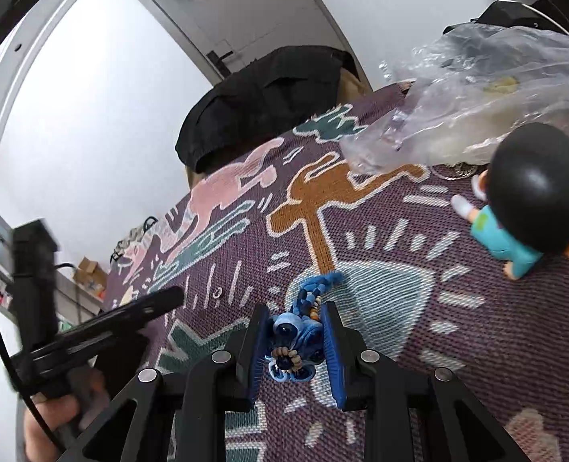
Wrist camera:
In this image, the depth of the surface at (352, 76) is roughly forty-nine centimetres.
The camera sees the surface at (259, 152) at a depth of forty-one centimetres.
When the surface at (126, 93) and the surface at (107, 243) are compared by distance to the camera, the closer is the surface at (126, 93).
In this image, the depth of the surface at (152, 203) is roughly one hundred seventy-nine centimetres.
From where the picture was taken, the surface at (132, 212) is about one hundred seventy-nine centimetres away.
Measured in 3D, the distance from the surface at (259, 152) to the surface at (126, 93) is one hundred fifty-five centimetres.
